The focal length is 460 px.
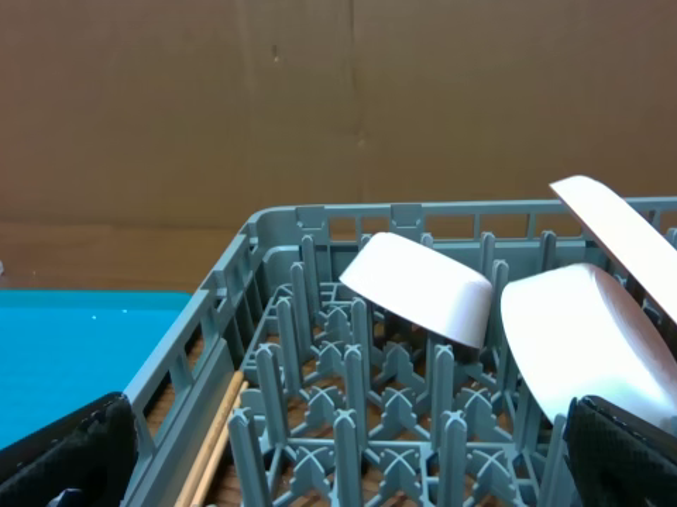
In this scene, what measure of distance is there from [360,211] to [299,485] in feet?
0.830

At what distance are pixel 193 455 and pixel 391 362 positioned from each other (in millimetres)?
153

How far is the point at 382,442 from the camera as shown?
0.964 ft

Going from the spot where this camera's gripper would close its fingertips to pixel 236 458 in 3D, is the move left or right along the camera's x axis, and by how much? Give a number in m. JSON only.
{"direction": "left", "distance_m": 0.053}

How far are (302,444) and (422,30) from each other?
1.479 feet

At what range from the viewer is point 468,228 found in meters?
0.448

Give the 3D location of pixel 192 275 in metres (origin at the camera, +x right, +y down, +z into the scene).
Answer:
(-0.179, 0.027, 0.567)

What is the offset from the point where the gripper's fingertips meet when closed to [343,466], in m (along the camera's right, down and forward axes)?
(0.000, 0.070, 0.129)

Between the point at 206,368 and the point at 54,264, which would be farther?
the point at 54,264

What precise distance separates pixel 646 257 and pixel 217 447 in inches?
10.56

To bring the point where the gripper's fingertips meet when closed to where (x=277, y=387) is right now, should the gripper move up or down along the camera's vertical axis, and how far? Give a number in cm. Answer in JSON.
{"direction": "down", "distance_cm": 4.7}

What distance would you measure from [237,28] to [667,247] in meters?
0.528

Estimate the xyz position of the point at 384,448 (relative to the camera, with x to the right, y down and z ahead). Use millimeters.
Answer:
(30, 126, 293)

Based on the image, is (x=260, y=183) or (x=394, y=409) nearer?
(x=394, y=409)

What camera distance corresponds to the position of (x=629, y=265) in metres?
0.215

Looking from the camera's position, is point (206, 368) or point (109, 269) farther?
point (109, 269)

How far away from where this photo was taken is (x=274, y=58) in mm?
570

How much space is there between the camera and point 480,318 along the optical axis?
31.0 centimetres

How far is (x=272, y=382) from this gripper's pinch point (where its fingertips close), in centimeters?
18.9

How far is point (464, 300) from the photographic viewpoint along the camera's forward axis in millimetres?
303

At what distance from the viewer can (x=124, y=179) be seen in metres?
0.709

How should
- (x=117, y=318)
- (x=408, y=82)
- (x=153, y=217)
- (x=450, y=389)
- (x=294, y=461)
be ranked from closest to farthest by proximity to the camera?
(x=450, y=389), (x=294, y=461), (x=117, y=318), (x=408, y=82), (x=153, y=217)

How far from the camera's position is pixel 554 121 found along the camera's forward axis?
51.7 centimetres

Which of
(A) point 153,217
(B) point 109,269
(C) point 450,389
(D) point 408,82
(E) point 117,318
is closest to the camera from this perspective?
(C) point 450,389

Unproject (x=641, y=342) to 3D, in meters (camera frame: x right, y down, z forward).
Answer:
(0.155, 0.046, 0.228)

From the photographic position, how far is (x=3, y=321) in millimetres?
490

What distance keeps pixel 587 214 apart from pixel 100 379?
39.0cm
